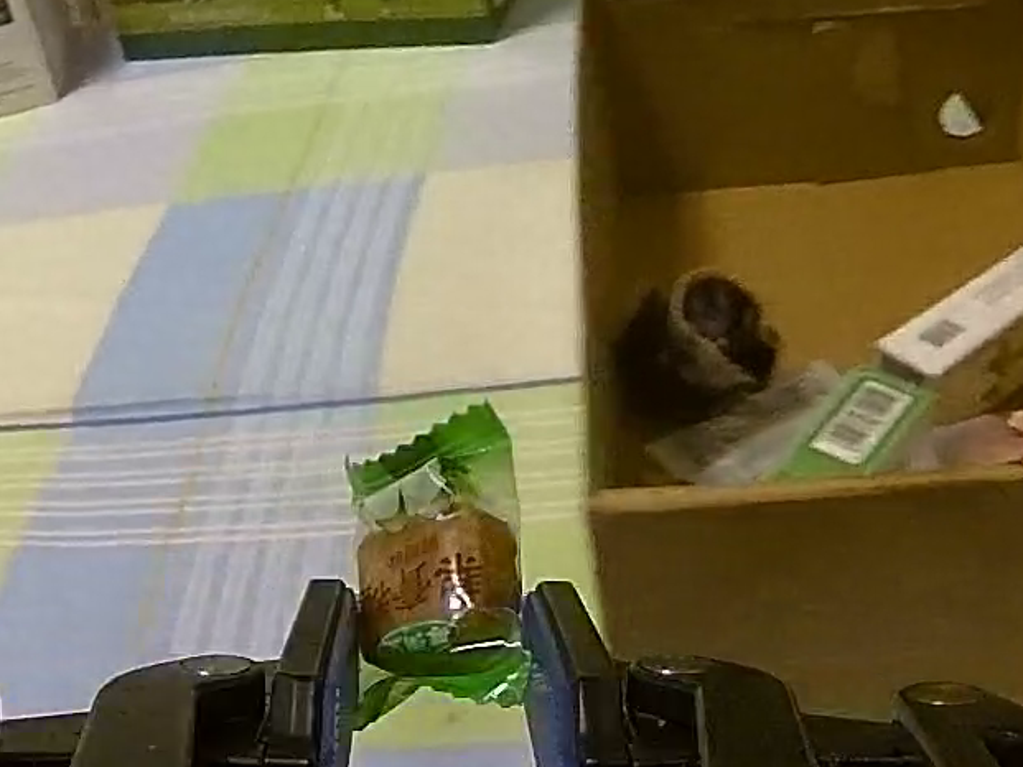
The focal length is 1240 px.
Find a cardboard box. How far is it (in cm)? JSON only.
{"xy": [775, 102], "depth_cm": 56.8}
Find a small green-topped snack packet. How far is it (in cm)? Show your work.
Position in the image: (437, 512)
Edge pixels: (357, 567), (518, 558)
Size in pixels = √((518 − 357)² + (567 − 558)²) = 161 px
Actual size ≈ 2.0 cm
Distance from the camera = focal length × actual size / size in pixels = 1240 × 2.0 / 161 = 15.4 cm
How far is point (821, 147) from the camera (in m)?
0.579
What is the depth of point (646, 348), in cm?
46.3
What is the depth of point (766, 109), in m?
0.571
